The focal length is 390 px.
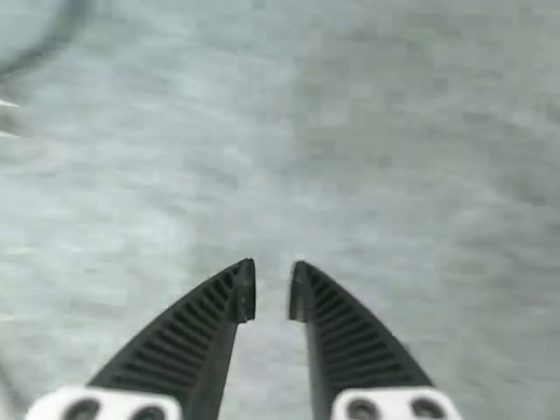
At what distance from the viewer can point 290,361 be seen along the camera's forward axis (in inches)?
6.92

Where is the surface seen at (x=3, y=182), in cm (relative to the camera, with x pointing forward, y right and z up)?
(17.6, -12.7, 1.3)

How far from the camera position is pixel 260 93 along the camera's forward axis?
0.505 feet

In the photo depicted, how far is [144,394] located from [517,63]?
153 mm

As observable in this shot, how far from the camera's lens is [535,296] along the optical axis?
156 mm

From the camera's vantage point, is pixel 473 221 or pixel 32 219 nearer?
pixel 473 221

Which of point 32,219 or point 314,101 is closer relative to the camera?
point 314,101

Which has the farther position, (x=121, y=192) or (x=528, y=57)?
(x=121, y=192)

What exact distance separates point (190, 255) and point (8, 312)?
99 millimetres

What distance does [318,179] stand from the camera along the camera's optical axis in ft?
0.519

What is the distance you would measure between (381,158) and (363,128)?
0.014m

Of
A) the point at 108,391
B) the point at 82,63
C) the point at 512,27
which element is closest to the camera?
the point at 108,391

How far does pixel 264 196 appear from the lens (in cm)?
16.2

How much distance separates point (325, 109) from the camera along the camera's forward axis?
15.2cm

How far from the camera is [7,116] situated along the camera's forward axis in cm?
16.9

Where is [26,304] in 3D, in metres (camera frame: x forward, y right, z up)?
(0.188, -0.125, -0.044)

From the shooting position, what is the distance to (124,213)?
172 millimetres

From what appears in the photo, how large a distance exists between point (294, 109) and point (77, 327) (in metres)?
0.143

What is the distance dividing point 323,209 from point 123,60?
99 mm

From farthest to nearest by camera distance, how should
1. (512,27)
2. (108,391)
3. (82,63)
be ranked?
(82,63) > (512,27) > (108,391)

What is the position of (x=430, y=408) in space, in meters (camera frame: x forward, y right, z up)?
(0.076, 0.027, -0.038)

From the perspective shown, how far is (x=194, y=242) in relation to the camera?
170mm

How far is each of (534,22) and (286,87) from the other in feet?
0.294
